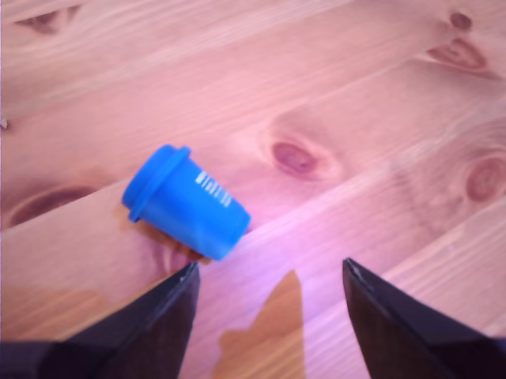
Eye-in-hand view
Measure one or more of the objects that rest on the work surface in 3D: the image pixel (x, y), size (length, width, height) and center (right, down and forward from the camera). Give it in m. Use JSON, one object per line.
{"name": "blue cup", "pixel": [171, 193], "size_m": [0.044, 0.029, 0.038], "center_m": [-0.025, 0.009, 0.140]}

